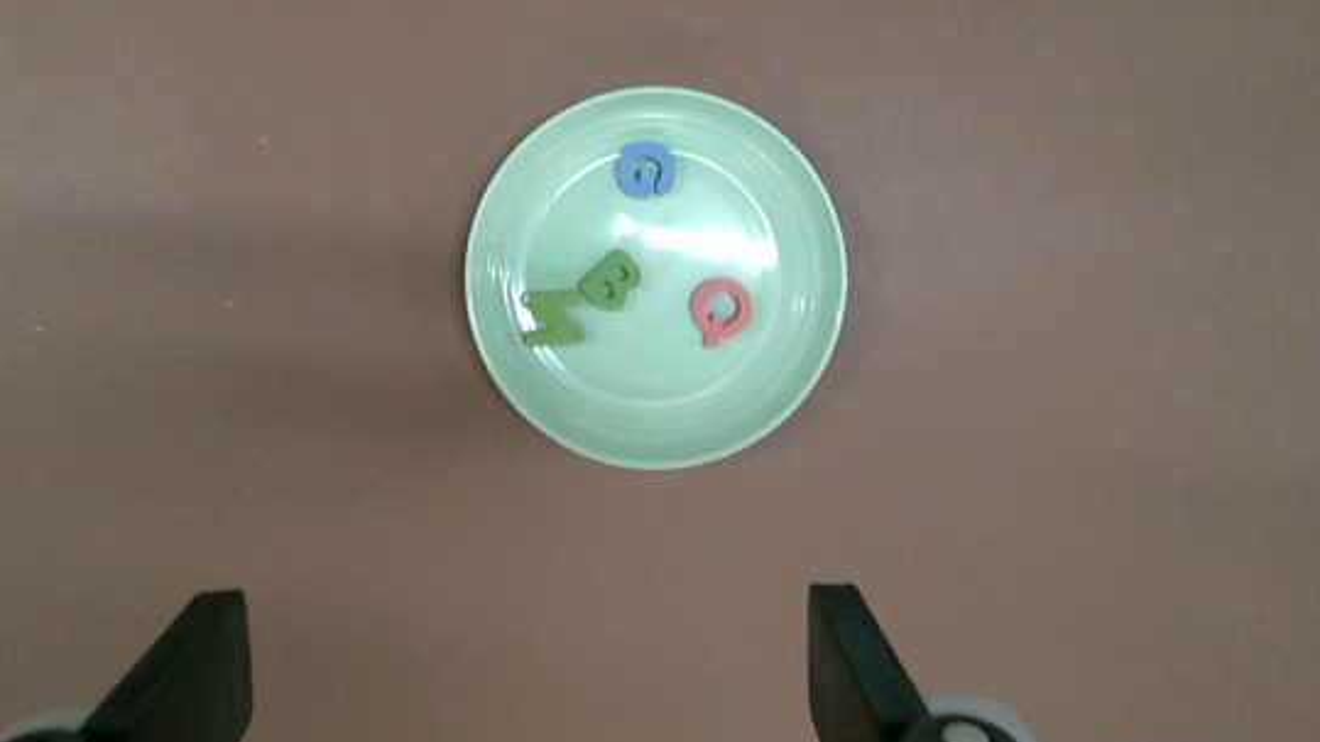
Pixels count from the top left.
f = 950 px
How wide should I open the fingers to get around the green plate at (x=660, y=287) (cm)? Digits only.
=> 19.7
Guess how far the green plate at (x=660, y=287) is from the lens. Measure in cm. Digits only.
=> 50.9
